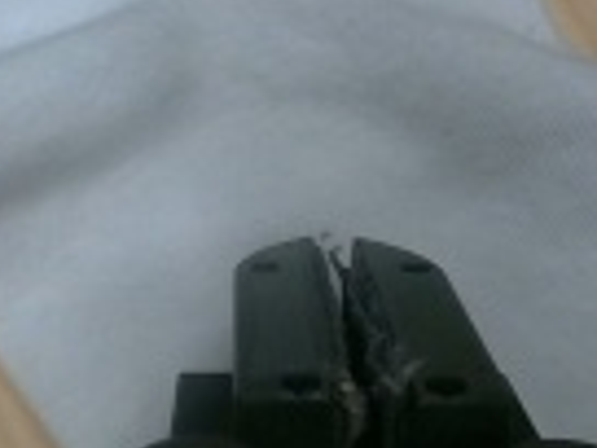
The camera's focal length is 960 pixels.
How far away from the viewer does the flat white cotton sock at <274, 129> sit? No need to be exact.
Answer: about 0.12 metres
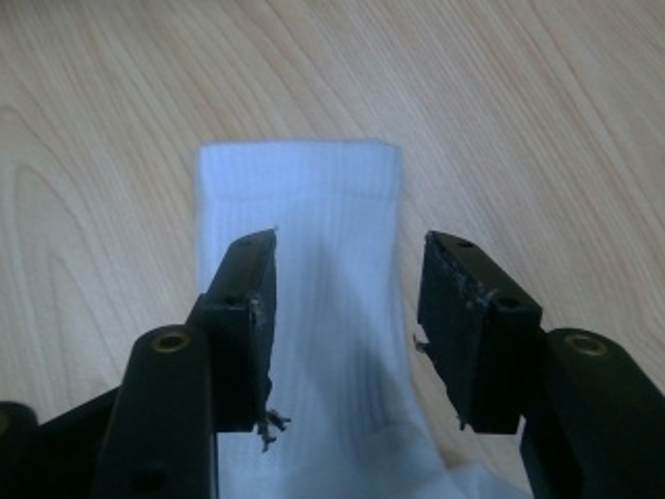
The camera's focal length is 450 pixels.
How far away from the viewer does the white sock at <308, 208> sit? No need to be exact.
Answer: about 0.17 metres
